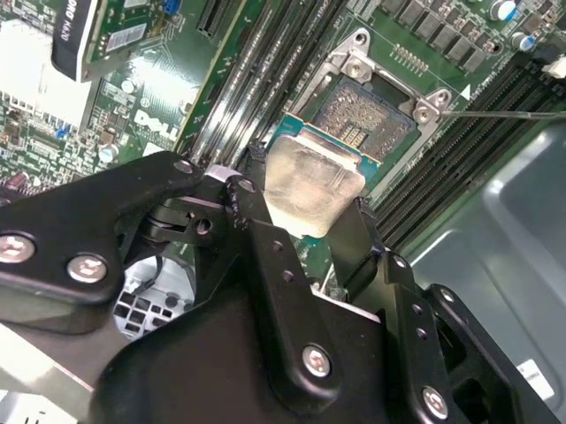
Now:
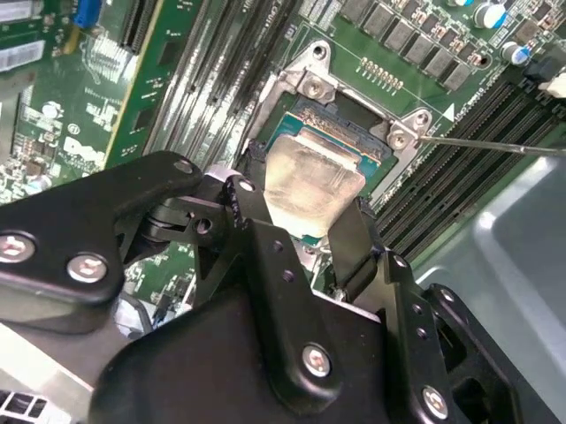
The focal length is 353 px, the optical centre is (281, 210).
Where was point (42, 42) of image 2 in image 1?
[145, 25]
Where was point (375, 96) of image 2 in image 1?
[404, 77]
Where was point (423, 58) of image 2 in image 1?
[446, 45]
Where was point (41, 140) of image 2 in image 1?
[115, 112]
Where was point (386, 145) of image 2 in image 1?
[411, 119]
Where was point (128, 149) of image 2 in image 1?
[198, 118]
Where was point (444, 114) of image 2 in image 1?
[461, 93]
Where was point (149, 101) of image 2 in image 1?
[220, 76]
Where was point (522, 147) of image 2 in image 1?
[529, 113]
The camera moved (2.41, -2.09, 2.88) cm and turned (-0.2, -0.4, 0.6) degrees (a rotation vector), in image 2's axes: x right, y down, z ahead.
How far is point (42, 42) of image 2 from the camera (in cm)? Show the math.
In image 1: (145, 25)
Lens distortion: small
Without the rotation = (145, 25) rotated by (0.2, 0.4, -0.6) degrees = (146, 25)
Disparity in x = 146 - 42 = 104 px
Pixels from centre = 146 - 281 = -135 px
Depth = (focal length * move right - pixels from centre * move ahead) / disparity = (353 * 2.41 - (-135) * 2.88) / 104 = (850.73 - (-388.8)) / 104 = 1239.53 / 104 = 11.9 cm
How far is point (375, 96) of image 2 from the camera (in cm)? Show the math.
In image 1: (404, 77)
Lens distortion: small
Without the rotation = (404, 77) rotated by (0.2, 0.4, -0.6) degrees = (406, 74)
Disparity in x = 406 - 375 = 31 px
Pixels from centre = 406 - 281 = 125 px
Depth = (focal length * move right - pixels from centre * move ahead) / disparity = (353 * 2.41 - 125 * 2.88) / 31 = (850.73 - 360) / 31 = 490.73 / 31 = 15.8 cm
